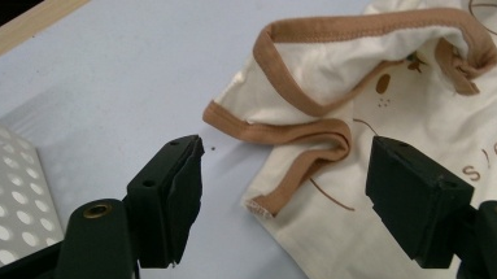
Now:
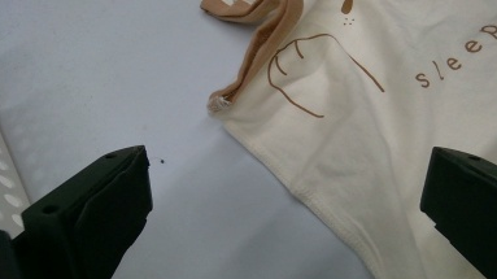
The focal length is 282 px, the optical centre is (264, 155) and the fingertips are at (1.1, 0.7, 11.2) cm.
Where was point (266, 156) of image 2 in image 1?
[294, 249]
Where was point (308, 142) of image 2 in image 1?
[337, 236]
